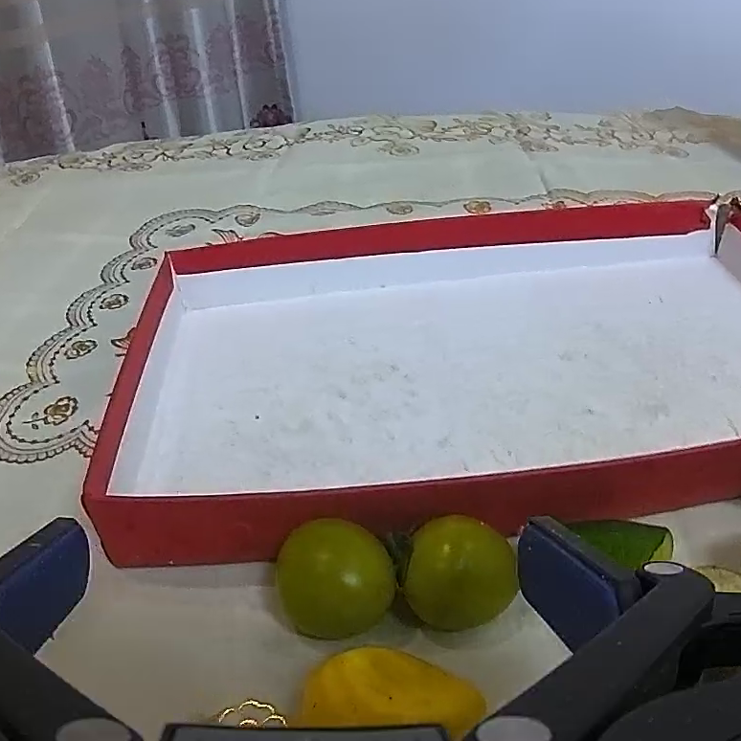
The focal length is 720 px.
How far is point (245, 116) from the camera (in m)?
1.390
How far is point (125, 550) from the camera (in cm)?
22.6
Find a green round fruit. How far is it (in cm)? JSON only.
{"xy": [335, 575], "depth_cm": 18.9}
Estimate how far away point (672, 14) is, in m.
1.021
